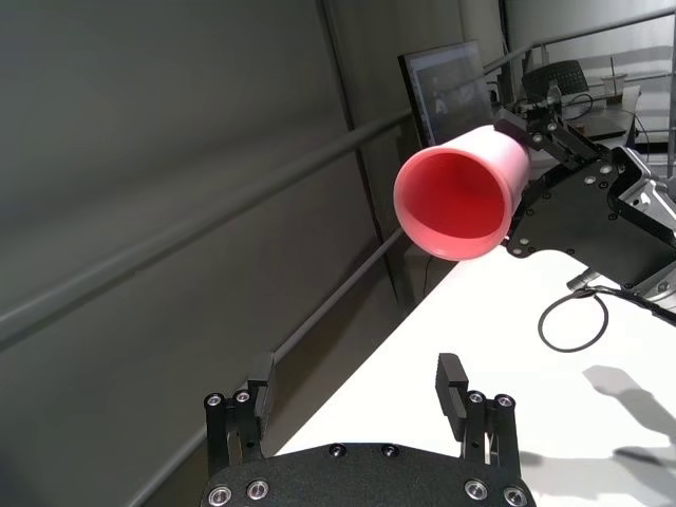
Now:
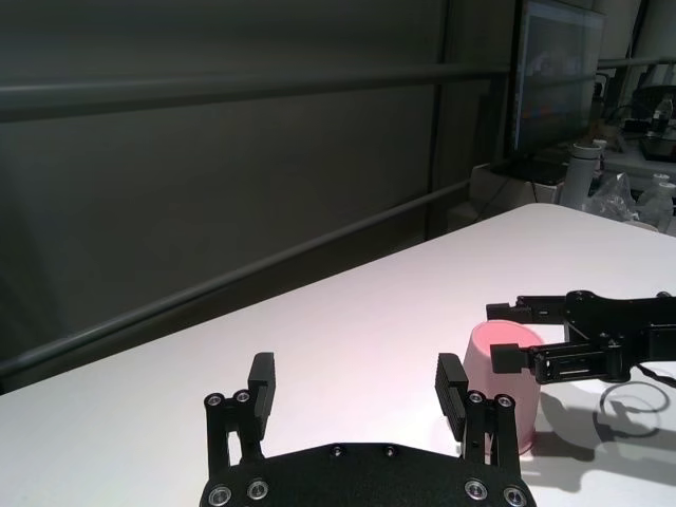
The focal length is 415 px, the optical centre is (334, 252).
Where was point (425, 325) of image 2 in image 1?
[432, 434]
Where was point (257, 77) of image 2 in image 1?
[190, 222]
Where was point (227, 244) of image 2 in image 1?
[208, 369]
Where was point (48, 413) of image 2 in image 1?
out of view
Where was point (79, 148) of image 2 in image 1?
[32, 345]
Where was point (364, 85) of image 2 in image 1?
[291, 182]
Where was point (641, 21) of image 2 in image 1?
[504, 18]
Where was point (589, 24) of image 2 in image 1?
[467, 54]
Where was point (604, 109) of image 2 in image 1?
[504, 107]
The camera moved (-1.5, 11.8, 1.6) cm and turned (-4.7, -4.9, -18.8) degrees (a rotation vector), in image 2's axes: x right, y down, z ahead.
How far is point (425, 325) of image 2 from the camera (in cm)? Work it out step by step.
Match in image 1: (432, 434)
Lens distortion: small
With the camera's turn undone = (432, 434) rotated by (4.7, 4.9, 18.8) degrees = (408, 425)
Shift in y = 425 - 325 = 100 px
Pixels from centre = 425 - 252 = 173 px
Depth = (focal length · move down - pixels from centre · move ahead) / shift = (415 · 11.8 - 173 · 1.6) / 100 = (4897 - 276.8) / 100 = 4620.2 / 100 = 46.2 cm
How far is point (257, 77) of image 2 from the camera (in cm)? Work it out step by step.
Match in image 1: (190, 222)
Lens distortion: small
With the camera's turn undone = (190, 222) rotated by (4.7, 4.9, 18.8) degrees = (249, 150)
Shift in y = 150 - 77 = 73 px
Pixels from centre = 150 - 252 = -102 px
Depth = (focal length · move down - pixels from centre · move ahead) / shift = (415 · 11.8 - (-102) · 1.6) / 73 = (4897 - (-163.2)) / 73 = 5060.2 / 73 = 69.3 cm
